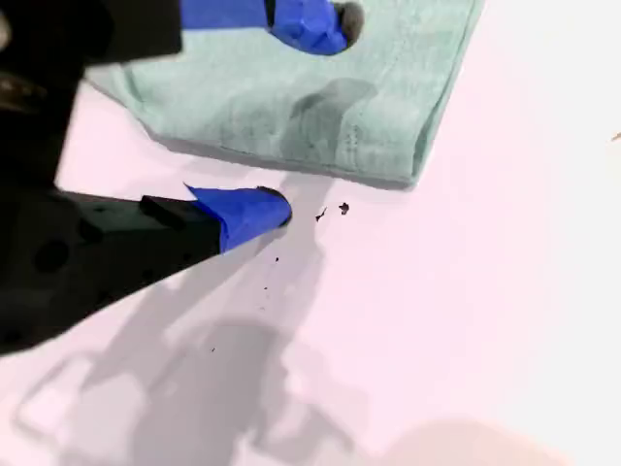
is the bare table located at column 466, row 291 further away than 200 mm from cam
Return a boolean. false
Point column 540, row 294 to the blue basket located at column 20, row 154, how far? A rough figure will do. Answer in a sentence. I don't see any blue basket in this image.
